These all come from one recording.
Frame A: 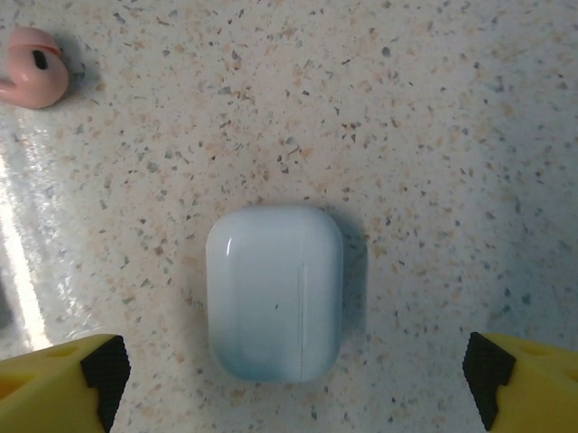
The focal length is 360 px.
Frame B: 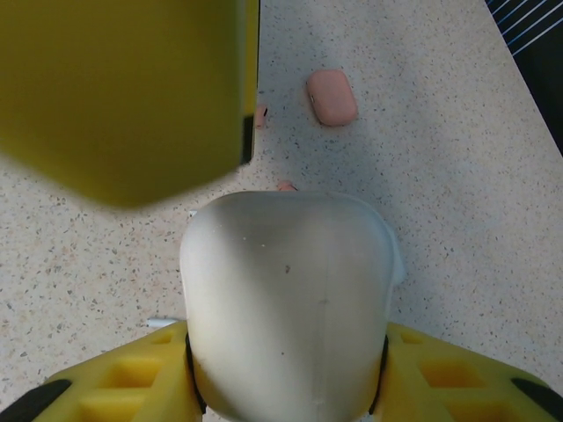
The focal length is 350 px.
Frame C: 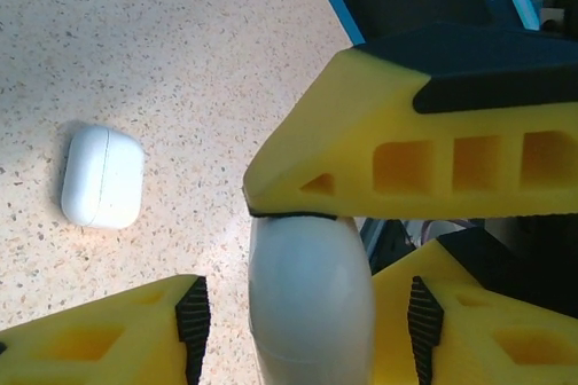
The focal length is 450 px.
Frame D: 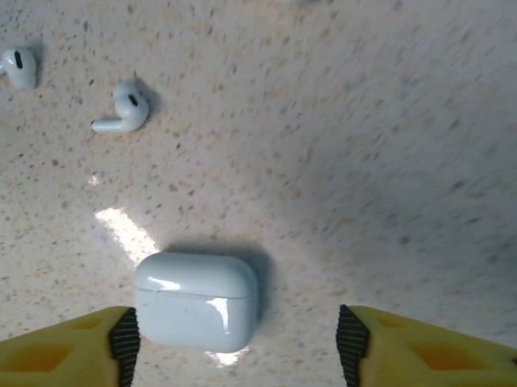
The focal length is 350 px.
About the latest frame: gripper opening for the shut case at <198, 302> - 0.06 meters
